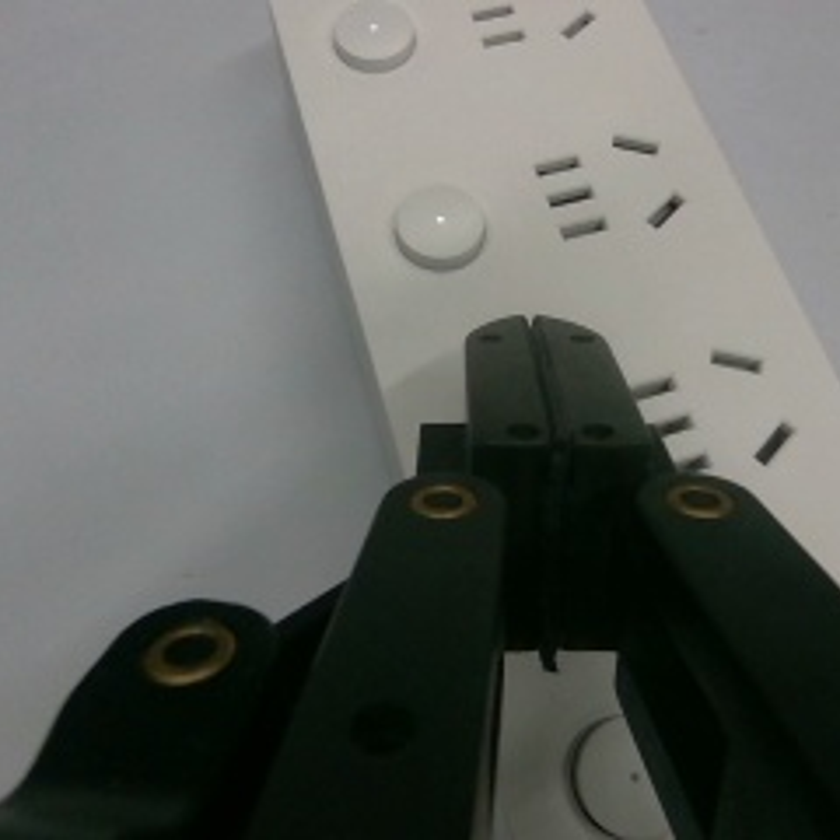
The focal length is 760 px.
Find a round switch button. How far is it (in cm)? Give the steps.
Position in the image: (386, 47)
Endpoints: (334, 36), (414, 36)
Apparent size = 414 − 334 = 80 px
Actual size ≈ 1.5 cm
Distance from the camera = focal length × actual size ÷ apparent size = 760 × 1.5 ÷ 80 = 14.2 cm
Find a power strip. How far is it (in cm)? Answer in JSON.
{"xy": [533, 197], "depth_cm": 12.7}
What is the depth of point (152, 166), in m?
0.161
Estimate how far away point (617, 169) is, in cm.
13.0
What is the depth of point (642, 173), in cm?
13.0
